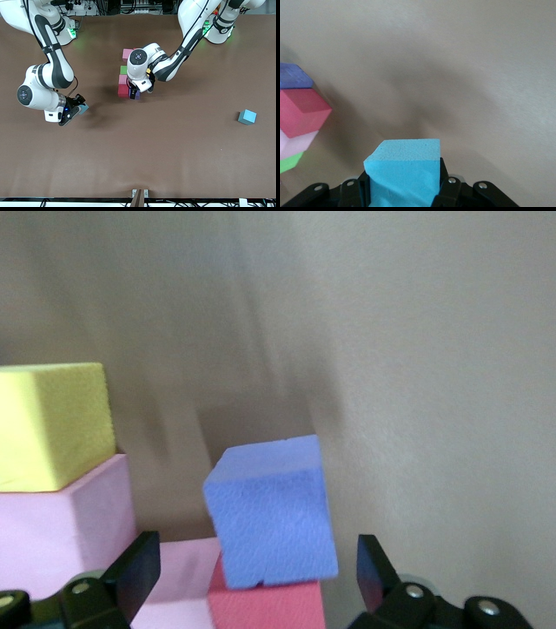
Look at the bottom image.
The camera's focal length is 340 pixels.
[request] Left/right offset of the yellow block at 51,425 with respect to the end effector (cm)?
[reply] Best guess: 10.0 centimetres left.
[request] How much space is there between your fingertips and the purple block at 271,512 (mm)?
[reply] Distance is 32 millimetres.
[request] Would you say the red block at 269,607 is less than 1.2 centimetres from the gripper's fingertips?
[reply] no
